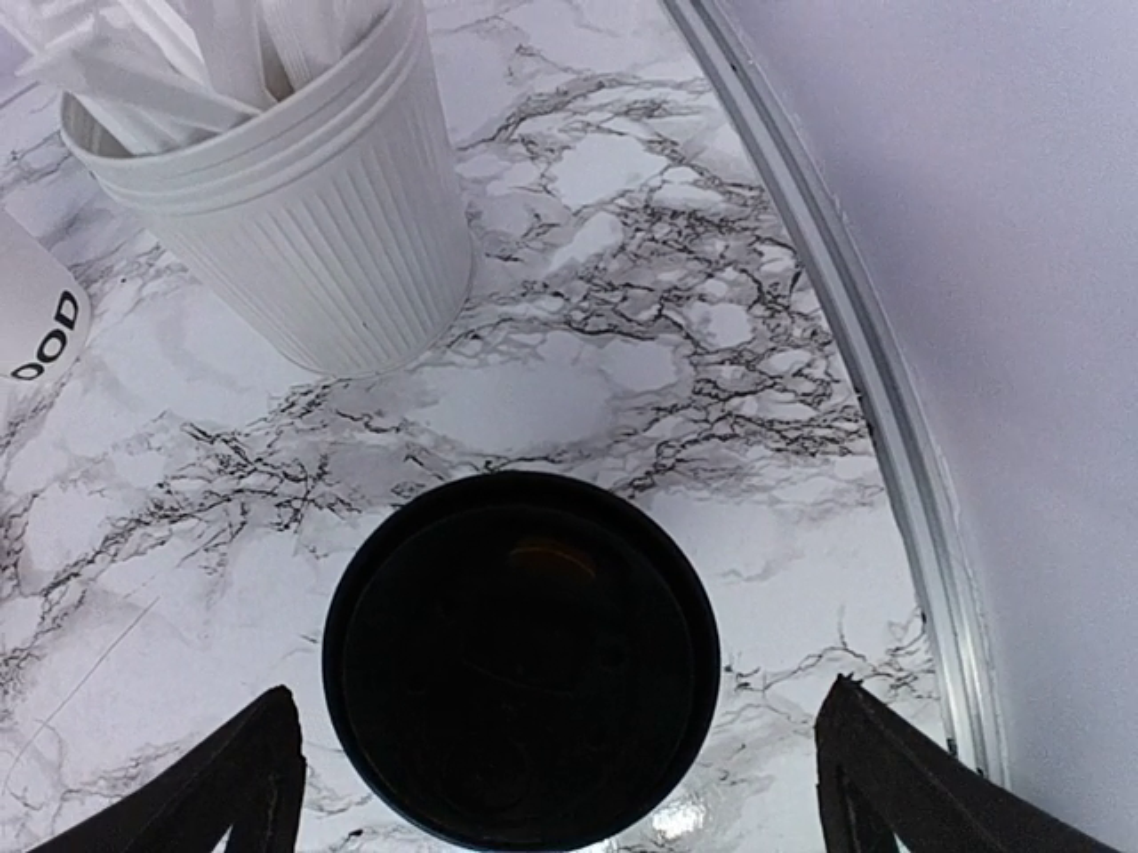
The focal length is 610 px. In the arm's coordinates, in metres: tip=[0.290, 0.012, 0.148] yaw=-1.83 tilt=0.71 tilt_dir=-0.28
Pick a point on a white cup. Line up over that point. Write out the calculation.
White cup: at (45, 310)
Spot straight below the gripper: (551, 643)
Error right in the picture ≈ -0.245 m
Error up in the picture ≈ 0.138 m
Picture right, in the arm's axes = (cos(yaw), sin(yaw)) = (cos(-1.83), sin(-1.83)) = (-0.256, -0.967)
Picture up, in the arm's axes = (-sin(yaw), cos(yaw)) = (0.967, -0.256)
Move = error right · picture right + error up · picture up = -0.245 · (-0.256, -0.967) + 0.138 · (0.967, -0.256) = (0.196, 0.202) m
Target = tip + move = (0.290, 0.012) + (0.196, 0.202) = (0.486, 0.214) m
Length of the move = √(0.196² + 0.202²) = 0.281 m
Already lined up (within 0.02 m)? 0.281 ≥ 0.02, so no
